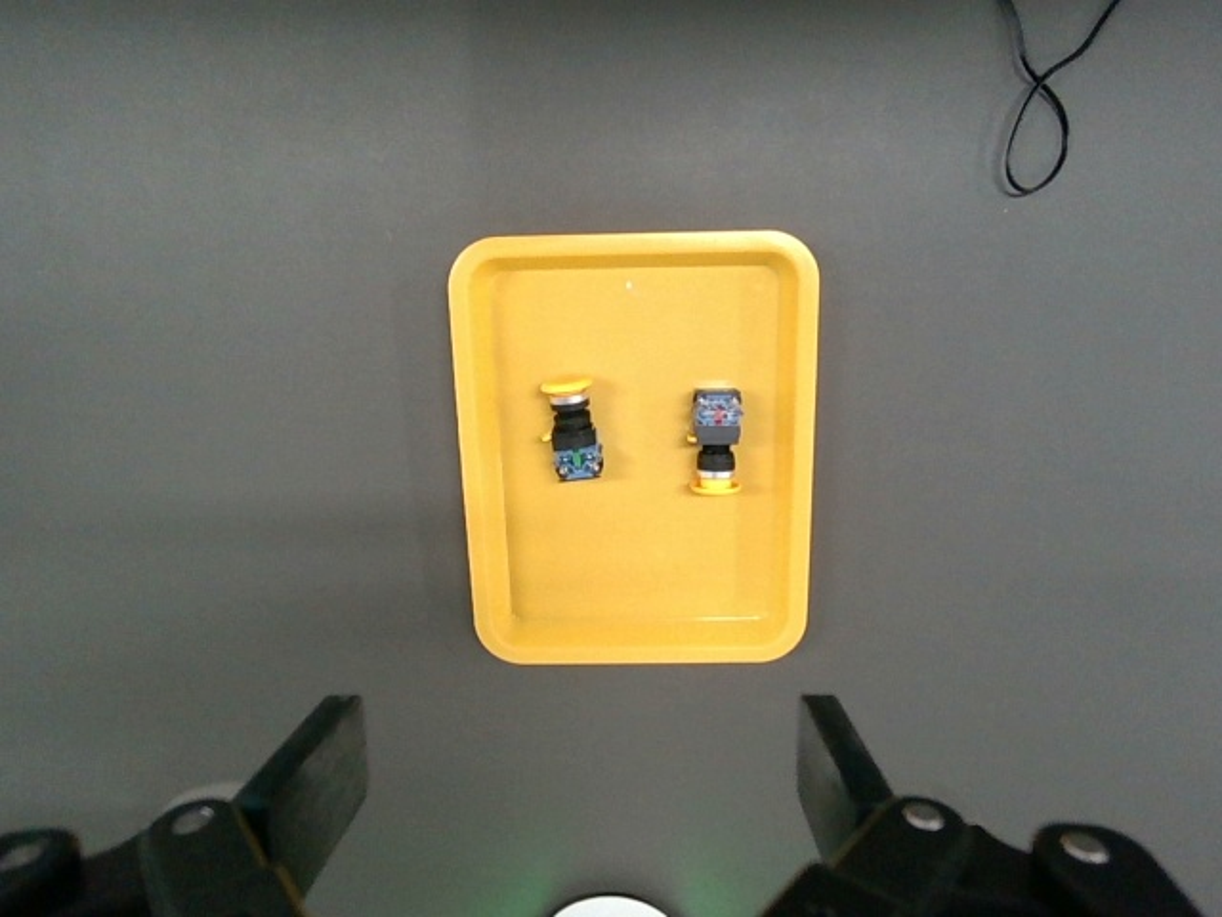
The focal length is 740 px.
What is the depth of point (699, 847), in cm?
66.9
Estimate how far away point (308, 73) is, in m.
0.526
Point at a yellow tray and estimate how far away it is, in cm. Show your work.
Position in the image: (613, 568)
Endpoints: (632, 236), (642, 662)
Apparent size = √((642 − 632)² + (662 − 236)²) = 426 px
Actual size ≈ 33.0 cm
Distance = focal length × actual size / apparent size = 740 × 33.0 / 426 = 57.3 cm
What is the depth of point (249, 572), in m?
0.620
